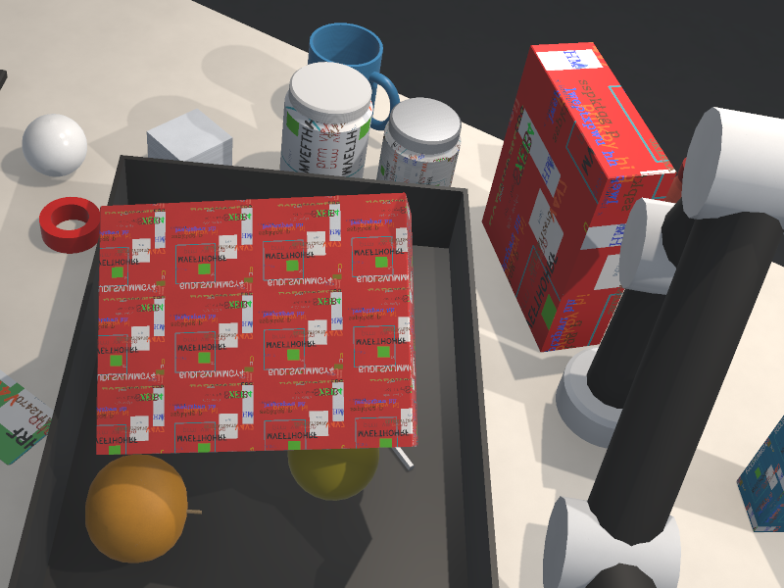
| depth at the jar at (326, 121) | 88.3 centimetres. |
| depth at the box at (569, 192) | 80.6 centimetres. |
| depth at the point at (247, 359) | 66.7 centimetres. |
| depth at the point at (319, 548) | 74.1 centimetres. |
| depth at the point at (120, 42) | 110.5 centimetres. |
